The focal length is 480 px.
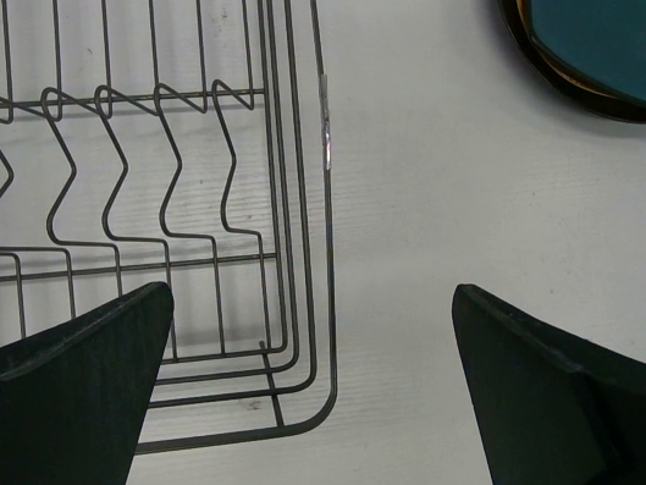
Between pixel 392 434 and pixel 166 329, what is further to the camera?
pixel 392 434

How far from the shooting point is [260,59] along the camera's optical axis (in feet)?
1.101

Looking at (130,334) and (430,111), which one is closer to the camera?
(130,334)

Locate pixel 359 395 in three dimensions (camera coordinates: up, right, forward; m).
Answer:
(-0.107, 0.026, 0.335)

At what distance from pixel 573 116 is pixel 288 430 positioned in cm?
30.8

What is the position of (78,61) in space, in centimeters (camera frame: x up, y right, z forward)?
(12.3, -16.6, 32.2)

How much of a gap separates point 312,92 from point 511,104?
5.89 inches

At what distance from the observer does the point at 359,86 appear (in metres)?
0.342

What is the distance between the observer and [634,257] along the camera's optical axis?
0.360 m

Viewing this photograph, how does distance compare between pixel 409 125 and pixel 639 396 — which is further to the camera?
pixel 409 125

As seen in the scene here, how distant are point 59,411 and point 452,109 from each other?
324mm

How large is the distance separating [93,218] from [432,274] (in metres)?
0.238

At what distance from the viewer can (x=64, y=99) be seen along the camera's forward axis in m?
0.320

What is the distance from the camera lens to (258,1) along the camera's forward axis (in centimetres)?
33.5

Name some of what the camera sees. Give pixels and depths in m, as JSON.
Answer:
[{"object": "rack", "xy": [327, 158], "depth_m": 0.336}]

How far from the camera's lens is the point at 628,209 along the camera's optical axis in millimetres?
360

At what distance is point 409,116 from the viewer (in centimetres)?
34.5

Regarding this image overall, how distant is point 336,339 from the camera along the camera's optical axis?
13.18 inches
